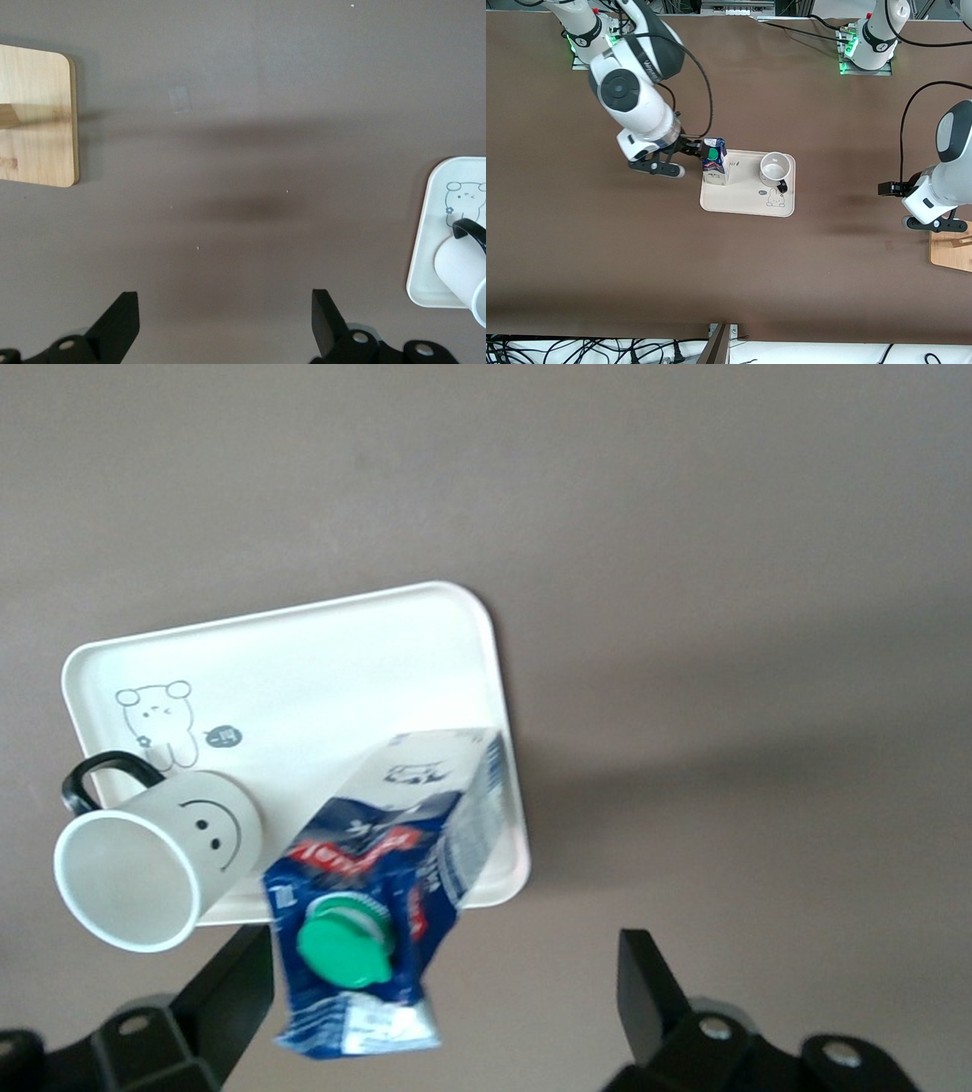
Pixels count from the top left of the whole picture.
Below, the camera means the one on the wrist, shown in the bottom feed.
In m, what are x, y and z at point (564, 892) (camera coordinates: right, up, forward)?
(0.052, -0.113, 0.408)

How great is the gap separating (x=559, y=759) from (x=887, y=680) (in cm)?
19.9

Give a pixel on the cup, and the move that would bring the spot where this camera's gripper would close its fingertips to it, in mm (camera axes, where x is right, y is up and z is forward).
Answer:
[153, 865], offset (-225, -35, 246)

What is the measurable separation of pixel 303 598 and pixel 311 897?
0.755 ft

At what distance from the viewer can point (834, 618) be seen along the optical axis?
33.8 centimetres

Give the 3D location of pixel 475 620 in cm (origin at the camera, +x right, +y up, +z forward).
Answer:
(-0.9, 6.8, 36.4)

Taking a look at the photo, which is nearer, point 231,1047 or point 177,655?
point 231,1047

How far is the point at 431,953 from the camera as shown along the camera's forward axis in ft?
0.760

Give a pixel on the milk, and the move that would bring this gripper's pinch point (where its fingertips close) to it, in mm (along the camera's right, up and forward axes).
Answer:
(380, 896), offset (-29, 0, 48)

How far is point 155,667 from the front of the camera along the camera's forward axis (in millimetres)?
407

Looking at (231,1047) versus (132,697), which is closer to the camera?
(231,1047)

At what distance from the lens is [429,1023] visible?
0.212m

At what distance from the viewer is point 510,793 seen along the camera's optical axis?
38.9cm

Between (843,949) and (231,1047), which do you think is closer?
(231,1047)

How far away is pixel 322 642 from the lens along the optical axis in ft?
1.261

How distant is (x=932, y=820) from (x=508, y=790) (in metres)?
0.263

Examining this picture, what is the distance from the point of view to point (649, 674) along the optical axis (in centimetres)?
36.2

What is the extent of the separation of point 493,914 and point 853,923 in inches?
9.39

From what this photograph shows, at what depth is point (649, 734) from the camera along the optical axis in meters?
0.372
